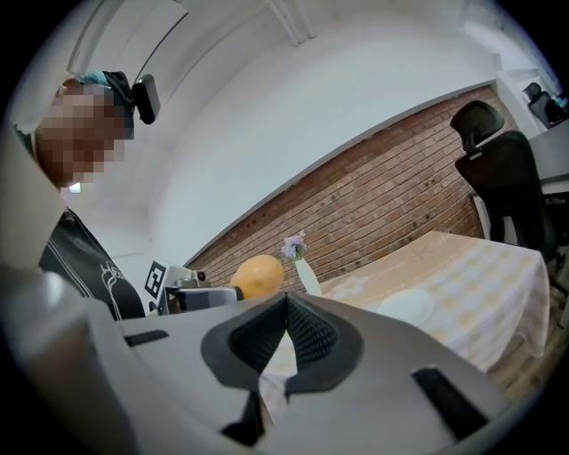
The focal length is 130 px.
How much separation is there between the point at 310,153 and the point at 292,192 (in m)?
0.33

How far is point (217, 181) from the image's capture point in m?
1.17

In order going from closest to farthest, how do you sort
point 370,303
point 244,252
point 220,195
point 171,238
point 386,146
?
point 370,303 → point 386,146 → point 220,195 → point 244,252 → point 171,238

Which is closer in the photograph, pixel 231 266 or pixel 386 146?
pixel 386 146

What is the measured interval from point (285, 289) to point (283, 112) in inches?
57.21

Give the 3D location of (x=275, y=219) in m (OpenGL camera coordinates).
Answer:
(-0.087, 0.074, -1.109)

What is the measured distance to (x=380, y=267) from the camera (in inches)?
22.48

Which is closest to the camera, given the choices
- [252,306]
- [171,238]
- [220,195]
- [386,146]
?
[252,306]

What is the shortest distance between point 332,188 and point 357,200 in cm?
19.0

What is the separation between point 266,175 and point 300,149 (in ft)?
1.02

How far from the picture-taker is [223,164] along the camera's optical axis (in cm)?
111.8

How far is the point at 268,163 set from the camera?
940mm

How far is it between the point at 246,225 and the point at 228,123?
104.9 cm

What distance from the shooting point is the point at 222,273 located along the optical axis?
4.718ft

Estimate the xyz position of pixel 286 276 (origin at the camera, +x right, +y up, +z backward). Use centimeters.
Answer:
(0.9, -41.1, -109.1)

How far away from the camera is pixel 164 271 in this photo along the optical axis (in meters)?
0.17

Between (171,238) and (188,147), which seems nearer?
(188,147)

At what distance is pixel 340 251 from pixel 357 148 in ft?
2.43

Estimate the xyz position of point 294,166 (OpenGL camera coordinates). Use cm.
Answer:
(6.2, 41.8, -86.6)

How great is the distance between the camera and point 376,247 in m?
0.80

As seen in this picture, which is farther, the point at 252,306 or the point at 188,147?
the point at 188,147

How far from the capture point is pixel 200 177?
4.167ft

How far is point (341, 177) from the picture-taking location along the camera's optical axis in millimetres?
869
